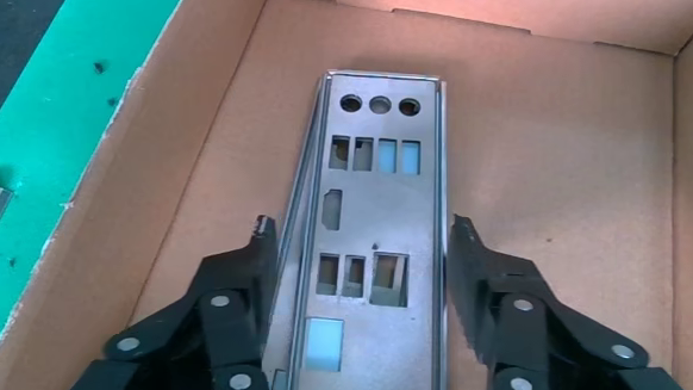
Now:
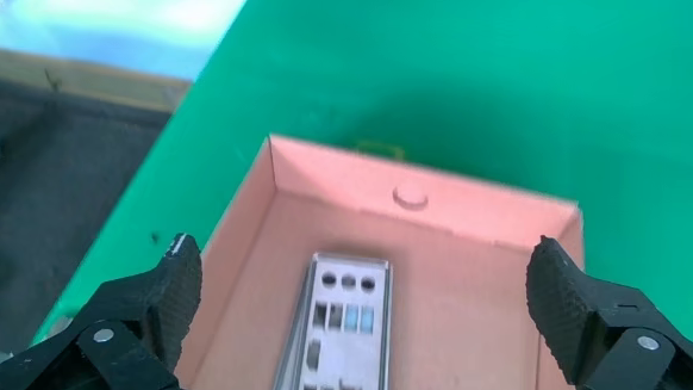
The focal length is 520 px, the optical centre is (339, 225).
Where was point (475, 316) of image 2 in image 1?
[572, 146]
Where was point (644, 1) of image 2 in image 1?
out of view
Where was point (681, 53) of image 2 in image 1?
out of view
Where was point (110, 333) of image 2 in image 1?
on the gripper
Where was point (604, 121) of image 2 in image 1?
out of view
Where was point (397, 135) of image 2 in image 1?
out of view
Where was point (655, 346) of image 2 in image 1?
on the gripper
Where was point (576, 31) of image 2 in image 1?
out of view
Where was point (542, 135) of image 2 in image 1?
out of view
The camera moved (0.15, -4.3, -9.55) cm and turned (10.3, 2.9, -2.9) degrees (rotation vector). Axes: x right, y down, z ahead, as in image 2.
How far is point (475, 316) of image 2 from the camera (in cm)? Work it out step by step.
In image 1: (572, 146)
Lens distortion: small
Without the rotation = (572, 146) rotated by (-10.3, -2.9, 2.9) degrees = (540, 252)
Parallax in x = 540 - 475 = 65 px
Pixels from centre = 540 - 339 = 201 px
Depth = (focal length × move right - pixels from centre × move ahead) / parallax = (520 × 0.15 - 201 × (-9.55)) / 65 = (78 - (-1919.55)) / 65 = 1997.55 / 65 = 30.7 cm
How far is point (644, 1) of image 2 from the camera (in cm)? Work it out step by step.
In image 1: out of view, so can't triangulate
Depth ≈ 48.1 cm
